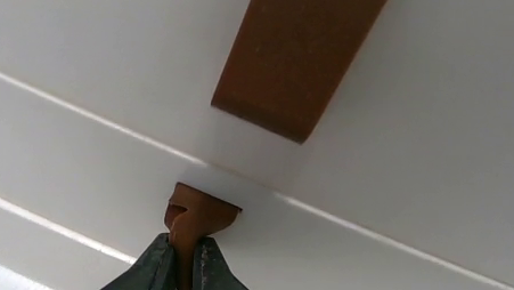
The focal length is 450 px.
How far away is the knob at (204,209) from the hand's fingertips? Tell me briefly. Answer: Distance is 2.3cm.
